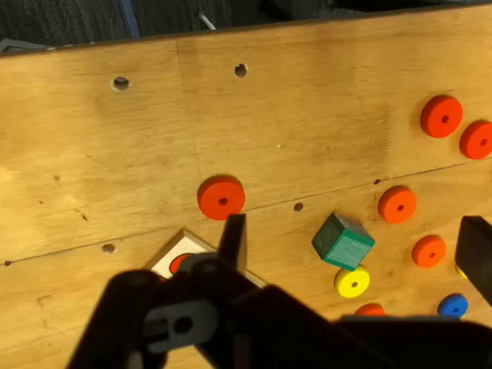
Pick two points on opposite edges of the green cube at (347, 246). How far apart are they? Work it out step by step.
True size: about 4.8 cm
Edge pixels: (320, 227), (363, 258)
Apparent size = sqrt((363 - 320)^2 + (258 - 227)^2) = 53 px
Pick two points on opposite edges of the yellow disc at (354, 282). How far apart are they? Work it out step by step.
True size: about 3.9 cm
Edge pixels: (334, 286), (370, 280)
Apparent size = sqrt((370 - 334)^2 + (286 - 280)^2) = 36 px
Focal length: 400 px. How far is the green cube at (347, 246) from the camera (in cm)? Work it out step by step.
Distance from the camera = focal length * true size / apparent size = 400 * 4.8 / 53 = 36.2 cm
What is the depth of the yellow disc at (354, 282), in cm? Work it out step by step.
Distance from the camera = focal length * true size / apparent size = 400 * 3.9 / 36 = 43.3 cm
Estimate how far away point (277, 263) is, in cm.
37.5
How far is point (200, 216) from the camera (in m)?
0.326
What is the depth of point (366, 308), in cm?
44.1
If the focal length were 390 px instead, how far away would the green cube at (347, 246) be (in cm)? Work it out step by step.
Distance from the camera = focal length * true size / apparent size = 390 * 4.8 / 53 = 35.3 cm
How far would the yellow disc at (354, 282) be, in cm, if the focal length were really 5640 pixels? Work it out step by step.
Distance from the camera = focal length * true size / apparent size = 5640 * 3.9 / 36 = 611.0 cm
